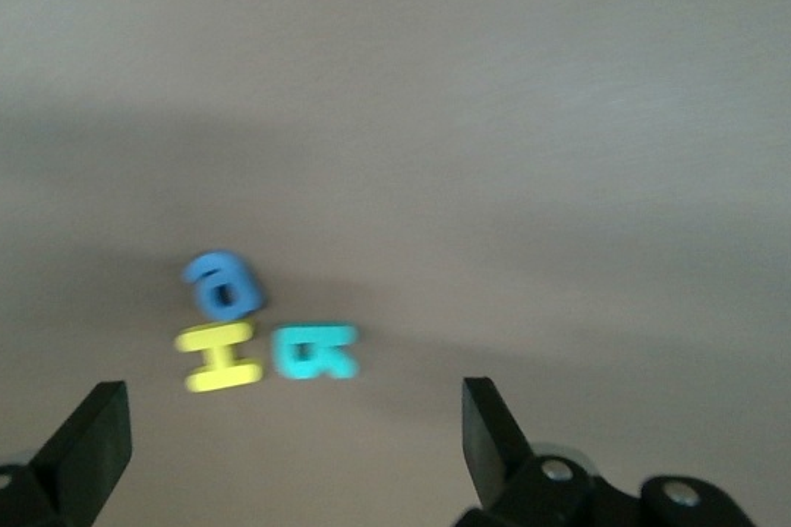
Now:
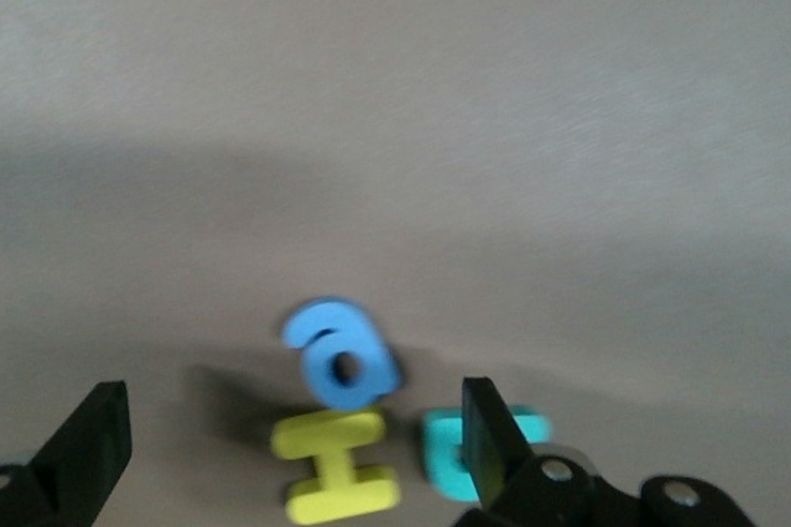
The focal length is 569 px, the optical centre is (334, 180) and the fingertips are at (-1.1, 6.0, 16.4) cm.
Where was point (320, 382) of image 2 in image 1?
[205, 304]
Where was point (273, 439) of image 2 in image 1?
[177, 338]
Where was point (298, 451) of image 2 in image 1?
[193, 346]
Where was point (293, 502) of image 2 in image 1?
[189, 378]
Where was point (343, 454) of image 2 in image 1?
[224, 348]
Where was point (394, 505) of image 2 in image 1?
[258, 381]
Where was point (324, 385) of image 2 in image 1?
[208, 306]
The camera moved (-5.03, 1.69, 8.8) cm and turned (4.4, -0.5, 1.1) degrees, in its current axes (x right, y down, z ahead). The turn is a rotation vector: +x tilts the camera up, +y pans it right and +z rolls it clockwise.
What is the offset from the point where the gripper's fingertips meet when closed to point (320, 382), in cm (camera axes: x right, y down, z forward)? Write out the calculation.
In image 1: (205, 304)
Lens distortion: small
Without the rotation = (205, 304) rotated by (-4.4, 0.5, -1.1) degrees = (211, 353)
Shift in x = 211 - 320 = -109 px
Pixels from centre = 211 - 334 = -123 px
Depth = (focal length * move right - pixels from centre * move ahead) / shift = (569 * (-5.03) - (-123) * 8.8) / (-109) = (-2862.07 - (-1082.4)) / (-109) = -1779.67 / (-109) = 16.3 cm
Right of the camera = (x - centre x) * depth / focal length = (320 - 334) * 16.3 / 569 = -0.4 cm
Down from the camera = (y - centre y) * depth / focal length = (382 - 180) * 16.3 / 569 = 5.8 cm
Offset = (right, down, depth) - fingertips = (-0.4, 5.8, 16.3) - (-1.1, 6.0, 16.4) = (0.7, -0.2, -0.1) cm
Between the fingers? yes
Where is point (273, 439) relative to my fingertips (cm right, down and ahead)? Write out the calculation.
In image 1: (177, 338)
Lens distortion: small
Without the rotation = (177, 338) rotated by (-4.4, 0.5, -1.1) degrees = (182, 389)
Shift in x = 182 - 273 = -91 px
Pixels from centre = 182 - 334 = -152 px
Depth = (focal length * move right - pixels from centre * move ahead) / shift = (569 * (-5.03) - (-152) * 8.8) / (-91) = (-2862.07 - (-1337.6)) / (-91) = -1524.47 / (-91) = 16.8 cm
Right of the camera = (x - centre x) * depth / focal length = (273 - 334) * 16.8 / 569 = -1.8 cm
Down from the camera = (y - centre y) * depth / focal length = (439 - 180) * 16.8 / 569 = 7.6 cm
Offset = (right, down, depth) - fingertips = (-1.8, 7.6, 16.8) - (-1.1, 6.0, 16.4) = (-0.7, 1.6, 0.4) cm
Between the fingers? maybe
